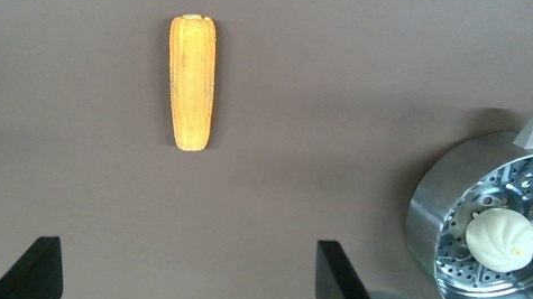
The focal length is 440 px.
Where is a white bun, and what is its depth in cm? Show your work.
Position in the image: (501, 237)
Edge pixels: (479, 262), (524, 217)
Apparent size = √((524 − 479)² + (262 − 217)²) = 64 px
Actual size ≈ 7.8 cm
Distance = focal length × actual size / apparent size = 440 × 7.8 / 64 = 53.6 cm
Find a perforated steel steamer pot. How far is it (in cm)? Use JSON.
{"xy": [444, 209], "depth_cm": 47.4}
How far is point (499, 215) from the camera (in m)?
0.529
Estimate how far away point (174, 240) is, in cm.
56.2
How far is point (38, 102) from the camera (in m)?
0.518
